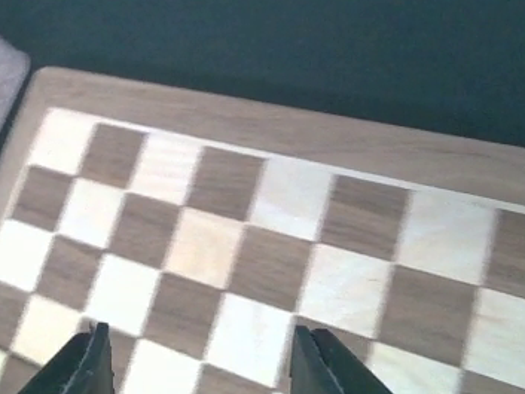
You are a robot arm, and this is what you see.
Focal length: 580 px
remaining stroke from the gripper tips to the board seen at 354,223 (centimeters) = 12.6
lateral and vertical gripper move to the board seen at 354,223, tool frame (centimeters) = 6.3 right / 5.3 down
